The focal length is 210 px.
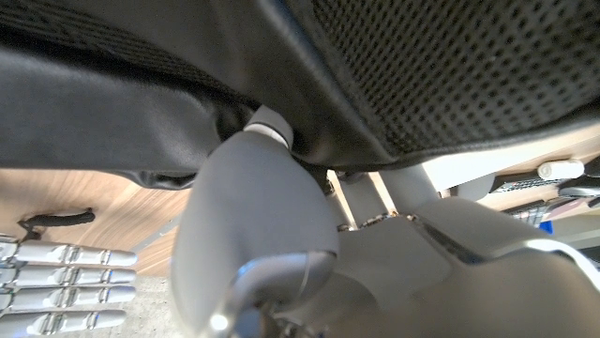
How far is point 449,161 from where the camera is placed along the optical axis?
0.915ft

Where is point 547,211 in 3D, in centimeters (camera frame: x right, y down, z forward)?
(74.0, 9.0, 62.5)

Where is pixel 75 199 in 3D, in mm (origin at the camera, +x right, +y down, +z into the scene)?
(-297, 24, 273)

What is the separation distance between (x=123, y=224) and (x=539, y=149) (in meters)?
0.628

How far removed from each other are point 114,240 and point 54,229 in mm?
82

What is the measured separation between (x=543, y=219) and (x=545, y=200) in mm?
173

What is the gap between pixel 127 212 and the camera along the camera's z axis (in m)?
0.315

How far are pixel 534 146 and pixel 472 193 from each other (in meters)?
0.171

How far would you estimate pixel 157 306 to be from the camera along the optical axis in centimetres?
67.1

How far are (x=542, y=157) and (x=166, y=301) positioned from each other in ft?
3.419

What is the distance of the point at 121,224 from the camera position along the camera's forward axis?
1.142 ft

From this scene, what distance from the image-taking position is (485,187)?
15.94 inches

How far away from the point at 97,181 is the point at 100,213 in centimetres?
9.7

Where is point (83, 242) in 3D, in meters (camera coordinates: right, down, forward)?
(-0.412, 0.110, 0.394)

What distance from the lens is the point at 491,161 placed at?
290mm

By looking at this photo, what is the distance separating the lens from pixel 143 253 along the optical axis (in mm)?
480

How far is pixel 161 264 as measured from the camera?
22.75 inches

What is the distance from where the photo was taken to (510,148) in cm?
26.8
